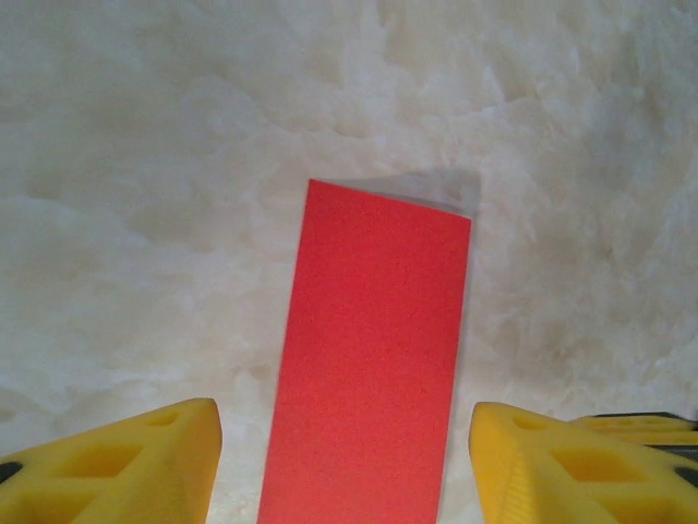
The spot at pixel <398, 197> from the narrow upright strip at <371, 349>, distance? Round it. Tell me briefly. I get 0.08 meters.
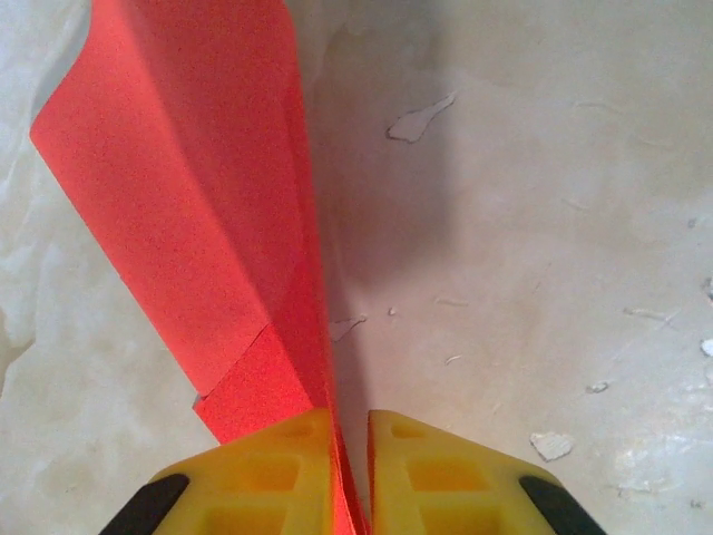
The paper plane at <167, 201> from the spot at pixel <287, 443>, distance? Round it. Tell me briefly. I get 0.08 meters.
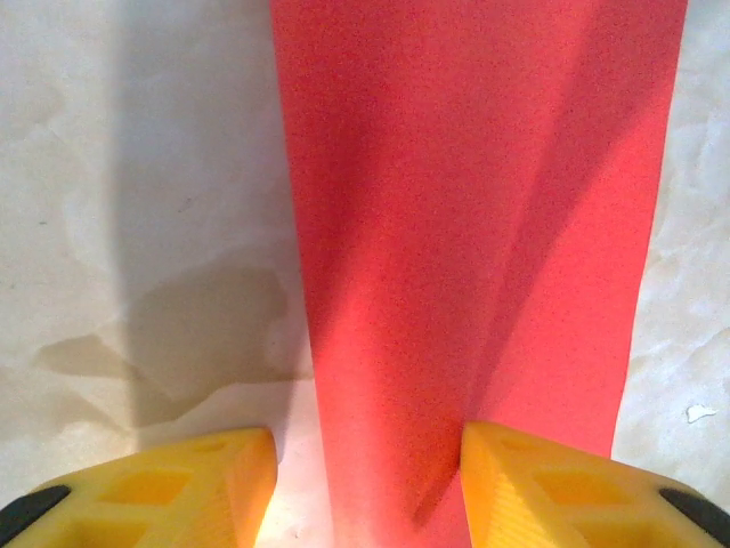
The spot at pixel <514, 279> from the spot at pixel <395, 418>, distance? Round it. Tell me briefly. I get 0.04 meters.
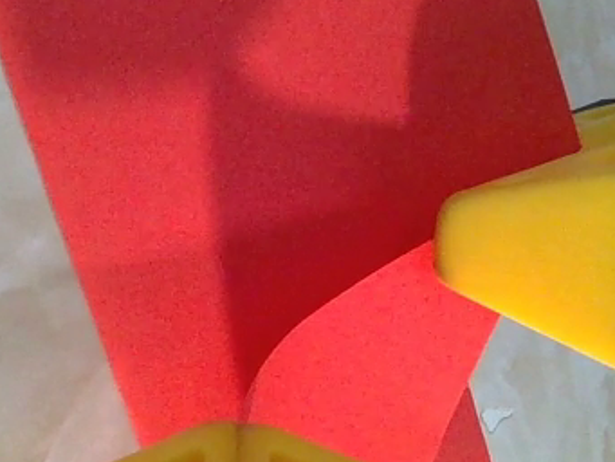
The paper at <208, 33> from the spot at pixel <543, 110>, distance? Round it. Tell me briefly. I get 0.07 meters.
